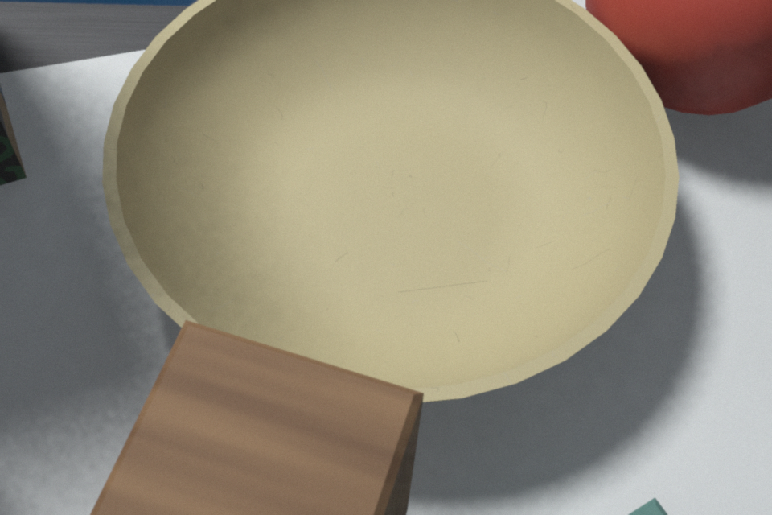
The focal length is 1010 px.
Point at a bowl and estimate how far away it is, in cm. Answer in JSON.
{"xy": [393, 182], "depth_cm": 25.5}
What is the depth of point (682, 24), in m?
0.234
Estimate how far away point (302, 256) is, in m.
0.242
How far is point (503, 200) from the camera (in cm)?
25.3
